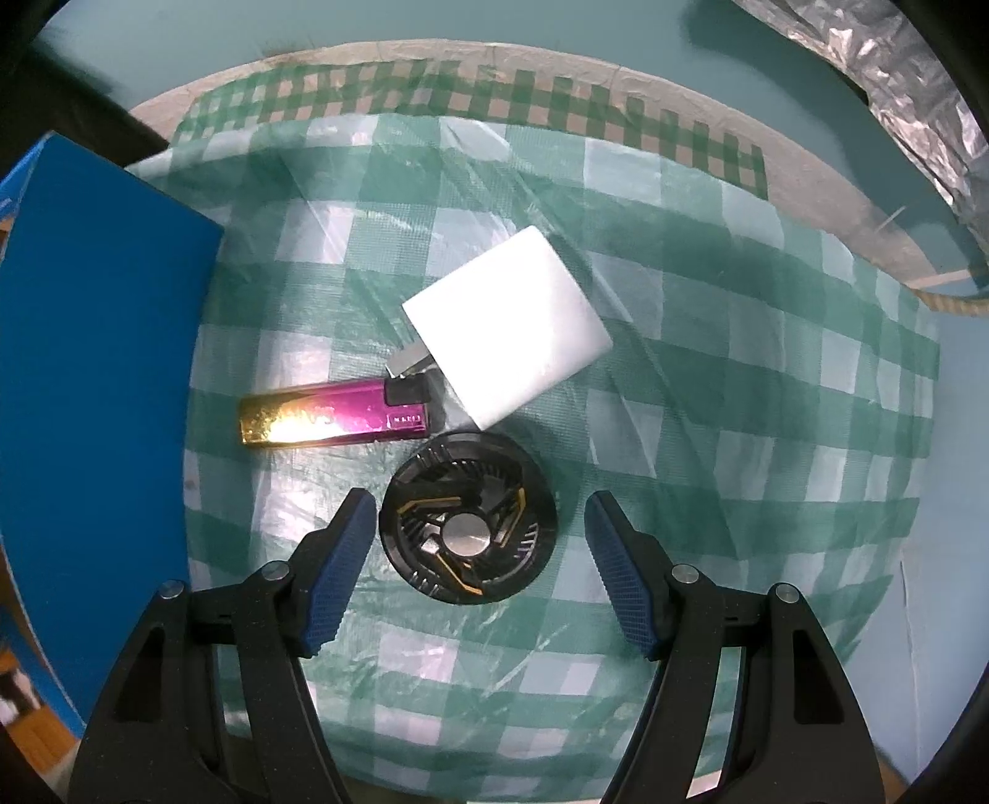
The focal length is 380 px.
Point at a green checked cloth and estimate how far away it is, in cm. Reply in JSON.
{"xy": [753, 420], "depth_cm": 13.4}
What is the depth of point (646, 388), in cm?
13.6
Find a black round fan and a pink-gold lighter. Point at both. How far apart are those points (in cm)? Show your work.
Black round fan: pixel (468, 512), depth: about 11.2 cm
Pink-gold lighter: pixel (355, 411), depth: about 12.9 cm
Offset in the image plane: about 5.0 cm
Depth offset = 12.9 - 11.2 = 1.7 cm
Total distance = sqrt(offset in the image plane^2 + depth offset^2) = sqrt(5.0^2 + 1.7^2) = 5.3 cm
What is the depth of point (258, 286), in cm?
13.8
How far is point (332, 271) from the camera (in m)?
0.14
